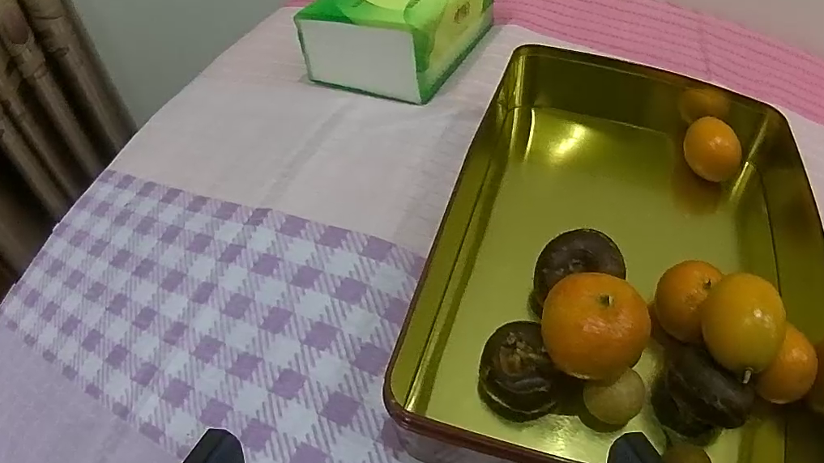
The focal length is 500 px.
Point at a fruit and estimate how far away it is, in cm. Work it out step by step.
Pixel: (594, 316)
Edges: (596, 273), (596, 380)
Apparent size = 380 - 273 = 107 px
Physical size ≈ 3.7 cm
Depth = focal length * physical size / apparent size = 500 * 3.7 / 107 = 17.3 cm
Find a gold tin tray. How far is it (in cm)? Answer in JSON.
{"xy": [576, 142], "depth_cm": 28.0}
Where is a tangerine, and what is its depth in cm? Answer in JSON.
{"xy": [685, 287], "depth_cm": 19.2}
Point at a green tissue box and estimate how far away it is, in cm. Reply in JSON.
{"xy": [391, 31], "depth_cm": 27.4}
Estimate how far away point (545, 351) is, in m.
0.188
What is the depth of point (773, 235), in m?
0.235
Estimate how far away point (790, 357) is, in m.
0.163
